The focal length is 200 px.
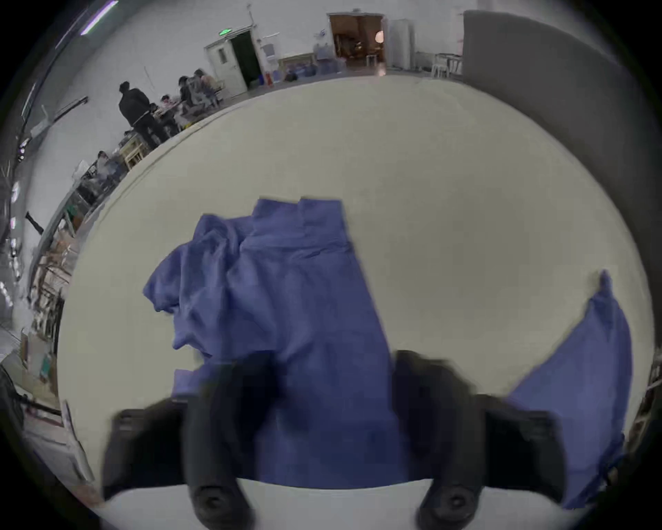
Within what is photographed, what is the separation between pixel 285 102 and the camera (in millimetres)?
429

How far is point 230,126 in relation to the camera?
1.295 ft

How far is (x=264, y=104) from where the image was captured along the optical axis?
0.469 metres

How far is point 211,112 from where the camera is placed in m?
2.760

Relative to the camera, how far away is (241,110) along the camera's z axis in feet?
1.591

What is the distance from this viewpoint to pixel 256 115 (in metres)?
0.404

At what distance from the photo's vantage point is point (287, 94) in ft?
1.662

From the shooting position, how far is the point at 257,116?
39.4 centimetres

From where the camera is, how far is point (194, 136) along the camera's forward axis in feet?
1.495
